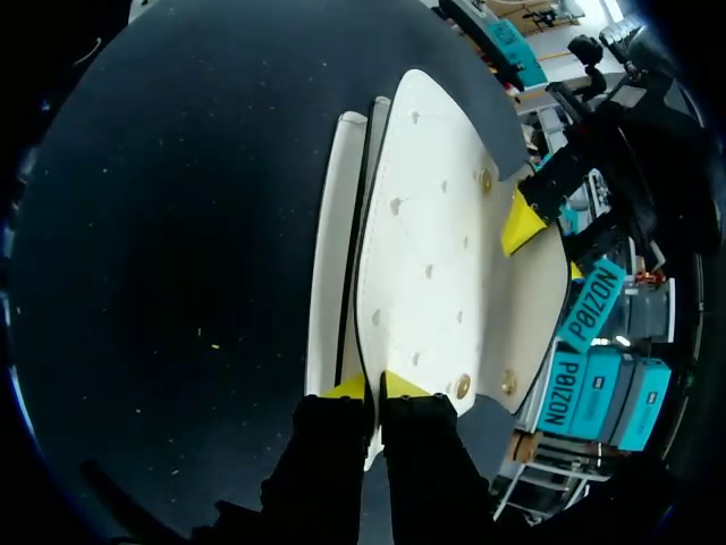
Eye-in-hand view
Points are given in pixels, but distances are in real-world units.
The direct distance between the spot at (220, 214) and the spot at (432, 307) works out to 4.7 inches.
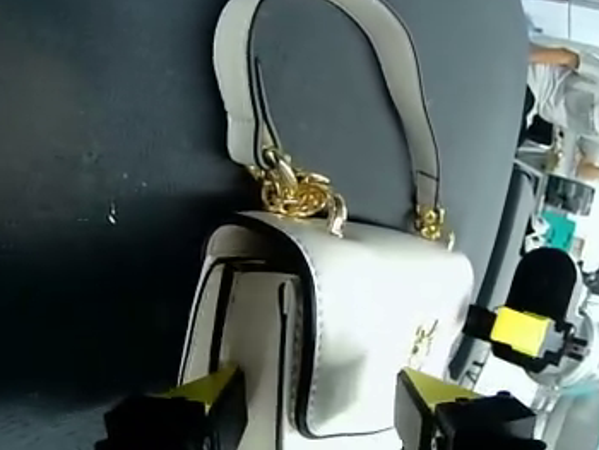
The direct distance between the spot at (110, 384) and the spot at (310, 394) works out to 2.5 inches.
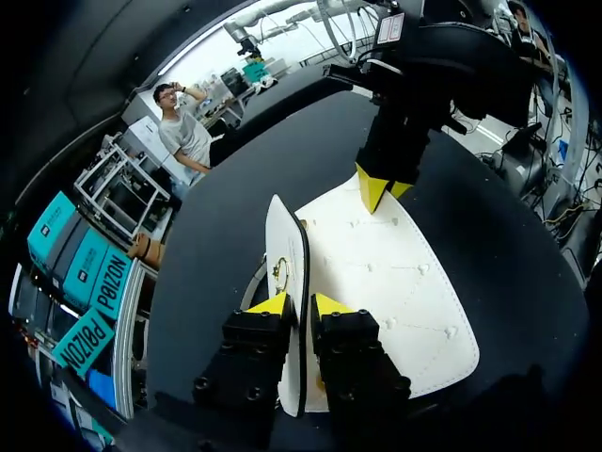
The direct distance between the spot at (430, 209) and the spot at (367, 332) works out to 6.6 inches.
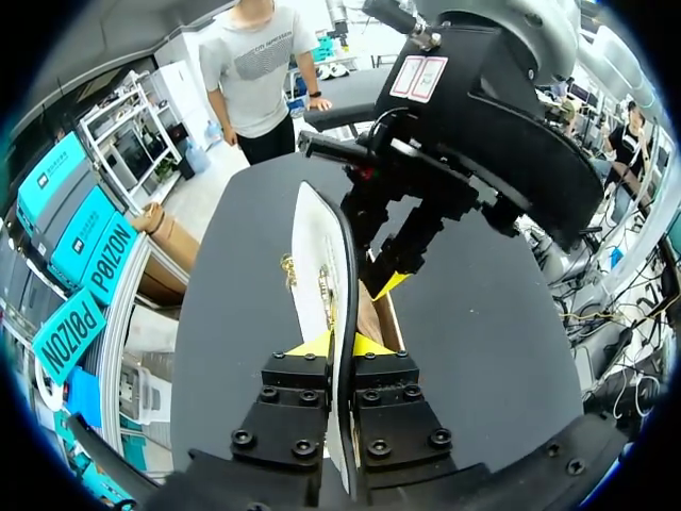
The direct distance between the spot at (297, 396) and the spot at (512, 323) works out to 12.8 inches.
